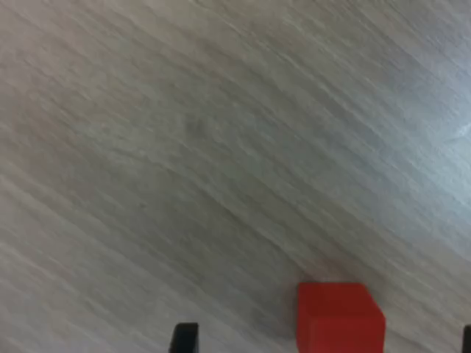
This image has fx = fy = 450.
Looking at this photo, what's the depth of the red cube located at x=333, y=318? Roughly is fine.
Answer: 148 mm
